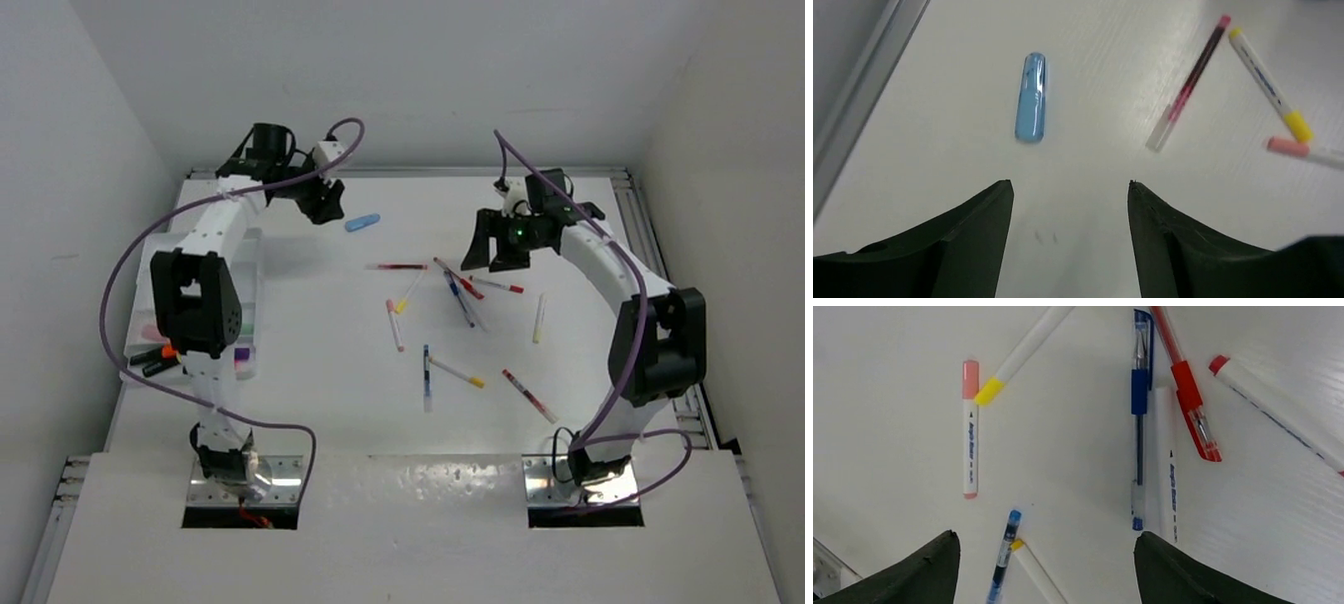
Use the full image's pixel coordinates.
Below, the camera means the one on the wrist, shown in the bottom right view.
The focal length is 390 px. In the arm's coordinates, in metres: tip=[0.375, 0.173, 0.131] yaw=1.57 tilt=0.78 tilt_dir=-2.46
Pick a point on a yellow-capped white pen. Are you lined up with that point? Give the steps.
Yellow-capped white pen: at (1053, 598)
Going straight down, the gripper lands at: (1156, 466)
Offset right in the image ≈ -0.083 m
Offset up in the image ≈ -0.130 m
Image right, in the arm's axes = (cos(yaw), sin(yaw)) = (cos(1.57), sin(1.57)) = (0.001, 1.000)
Image up, in the arm's axes = (-sin(yaw), cos(yaw)) = (-1.000, 0.001)
Move = offset right · image right + offset up · image up = -0.083 · (0.001, 1.000) + (-0.130) · (-1.000, 0.001) = (0.130, -0.083) m
Target = tip + move = (0.375, 0.173) + (0.130, -0.083) = (0.505, 0.090) m
Length of the move = √(0.130² + (-0.083)²) = 0.154 m
Lined up (within 0.02 m)? 0.154 ≥ 0.02, so no
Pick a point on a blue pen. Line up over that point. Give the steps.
Blue pen: at (1002, 565)
Going straight down, the gripper lands at: (1156, 466)
Offset right in the image ≈ -0.135 m
Offset up in the image ≈ -0.110 m
Image right, in the arm's axes = (cos(yaw), sin(yaw)) = (cos(1.57), sin(1.57)) = (0.001, 1.000)
Image up, in the arm's axes = (-sin(yaw), cos(yaw)) = (-1.000, 0.001)
Move = offset right · image right + offset up · image up = -0.135 · (0.001, 1.000) + (-0.110) · (-1.000, 0.001) = (0.110, -0.135) m
Target = tip + move = (0.375, 0.173) + (0.110, -0.135) = (0.485, 0.038) m
Length of the move = √(0.110² + (-0.135)²) = 0.174 m
Lined up before the move (within 0.02 m)? 0.174 ≥ 0.02, so no
